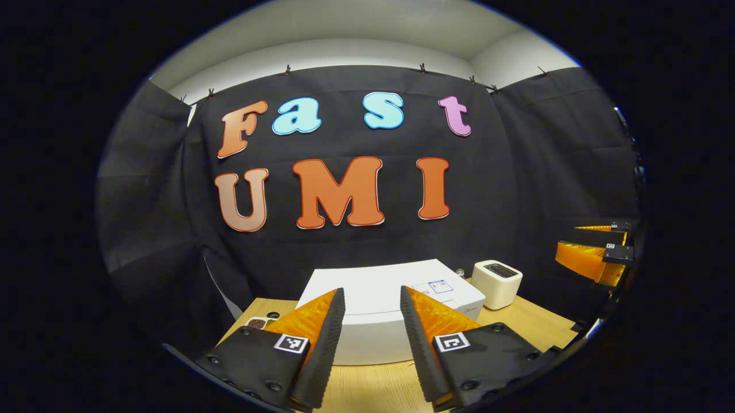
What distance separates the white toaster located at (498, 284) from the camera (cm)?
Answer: 44.7 centimeters, roughly.
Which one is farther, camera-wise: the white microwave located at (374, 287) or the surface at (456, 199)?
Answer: the surface at (456, 199)
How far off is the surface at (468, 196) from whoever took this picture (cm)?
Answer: Looks like 75.8 centimeters.
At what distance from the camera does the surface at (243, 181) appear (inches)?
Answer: It's roughly 27.3 inches from the lens.
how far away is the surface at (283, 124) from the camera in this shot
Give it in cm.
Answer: Approximately 70.2 centimeters.
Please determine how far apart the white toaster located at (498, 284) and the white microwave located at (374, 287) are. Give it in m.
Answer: Somewhere around 0.428 meters.
